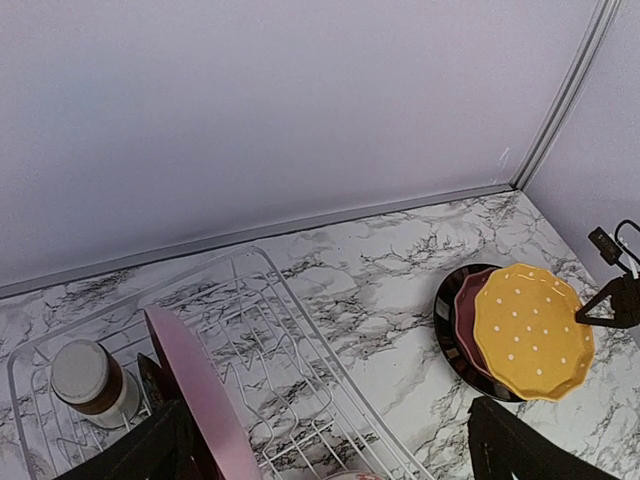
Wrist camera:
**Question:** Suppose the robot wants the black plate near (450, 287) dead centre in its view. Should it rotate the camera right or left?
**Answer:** right

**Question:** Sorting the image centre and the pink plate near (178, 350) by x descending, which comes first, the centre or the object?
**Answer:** the centre

